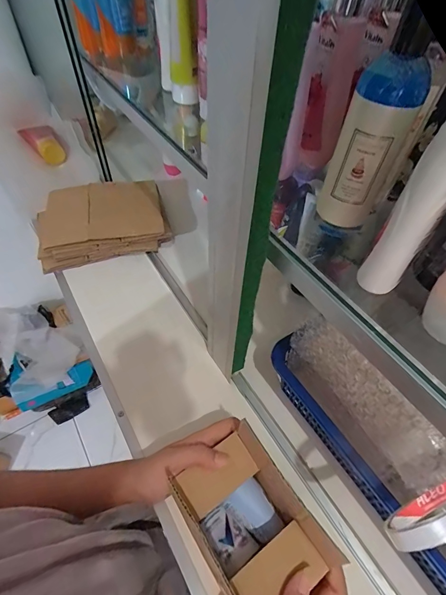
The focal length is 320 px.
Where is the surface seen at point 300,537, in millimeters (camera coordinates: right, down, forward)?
(67, 207, 275)

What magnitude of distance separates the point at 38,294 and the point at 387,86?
1.522m

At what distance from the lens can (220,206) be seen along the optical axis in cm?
26.2

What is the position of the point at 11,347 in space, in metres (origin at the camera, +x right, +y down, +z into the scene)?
(-0.885, 0.207, 1.331)

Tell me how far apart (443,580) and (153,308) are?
17.78 inches

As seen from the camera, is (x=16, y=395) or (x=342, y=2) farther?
(x=16, y=395)

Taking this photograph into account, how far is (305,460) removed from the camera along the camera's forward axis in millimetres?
391

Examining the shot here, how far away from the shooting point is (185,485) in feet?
0.990

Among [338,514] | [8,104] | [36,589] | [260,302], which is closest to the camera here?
[36,589]

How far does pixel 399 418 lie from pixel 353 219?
6.61 inches

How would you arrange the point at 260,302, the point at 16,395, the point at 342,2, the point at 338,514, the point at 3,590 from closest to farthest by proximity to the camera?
1. the point at 3,590
2. the point at 342,2
3. the point at 338,514
4. the point at 260,302
5. the point at 16,395

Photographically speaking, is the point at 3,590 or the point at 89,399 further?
the point at 89,399

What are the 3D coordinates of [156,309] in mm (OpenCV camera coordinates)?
(-103, 18, 498)

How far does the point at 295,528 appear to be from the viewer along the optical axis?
0.279 metres

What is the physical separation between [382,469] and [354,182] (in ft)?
0.931

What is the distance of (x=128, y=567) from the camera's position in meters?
0.301

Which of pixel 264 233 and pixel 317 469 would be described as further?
pixel 317 469

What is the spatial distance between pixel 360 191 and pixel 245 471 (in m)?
0.270

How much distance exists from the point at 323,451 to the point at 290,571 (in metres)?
0.160

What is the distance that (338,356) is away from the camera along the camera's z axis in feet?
1.001

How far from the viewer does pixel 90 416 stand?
4.599 feet

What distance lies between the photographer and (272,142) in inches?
7.62

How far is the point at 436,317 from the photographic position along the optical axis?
201 millimetres
